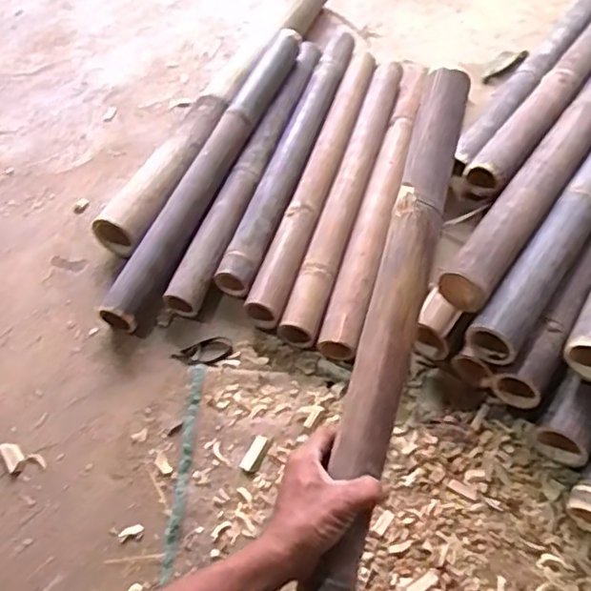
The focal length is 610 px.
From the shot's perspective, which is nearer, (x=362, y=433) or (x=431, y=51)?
(x=362, y=433)

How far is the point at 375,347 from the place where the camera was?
0.615 m

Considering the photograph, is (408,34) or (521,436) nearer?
(521,436)

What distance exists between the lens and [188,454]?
75.0 cm

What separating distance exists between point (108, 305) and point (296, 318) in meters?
0.253

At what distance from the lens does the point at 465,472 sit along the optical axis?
748 mm

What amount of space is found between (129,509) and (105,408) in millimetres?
139

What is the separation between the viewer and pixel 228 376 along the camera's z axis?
2.665ft

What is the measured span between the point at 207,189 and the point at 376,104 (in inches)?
14.76

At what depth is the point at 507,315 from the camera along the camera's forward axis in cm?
71.4

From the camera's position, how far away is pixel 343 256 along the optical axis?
2.946 ft

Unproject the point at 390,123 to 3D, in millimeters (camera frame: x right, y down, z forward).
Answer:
(168, -304, 1074)

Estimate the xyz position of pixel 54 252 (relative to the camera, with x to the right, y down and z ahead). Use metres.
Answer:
(-0.368, -0.066, 0.929)

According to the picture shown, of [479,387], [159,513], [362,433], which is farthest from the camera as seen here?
[479,387]

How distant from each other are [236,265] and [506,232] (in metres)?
0.369

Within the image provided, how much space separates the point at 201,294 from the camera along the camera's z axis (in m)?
0.852

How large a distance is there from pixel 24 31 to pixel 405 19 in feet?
2.686

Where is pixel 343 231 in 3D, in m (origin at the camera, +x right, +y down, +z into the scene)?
(0.073, -0.098, 0.924)

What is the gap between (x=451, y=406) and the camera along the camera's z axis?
2.607 feet

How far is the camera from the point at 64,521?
2.305 feet

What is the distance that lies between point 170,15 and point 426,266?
978 millimetres

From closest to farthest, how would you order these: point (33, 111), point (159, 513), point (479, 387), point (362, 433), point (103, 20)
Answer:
point (362, 433) < point (159, 513) < point (479, 387) < point (33, 111) < point (103, 20)

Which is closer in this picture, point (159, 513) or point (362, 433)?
point (362, 433)
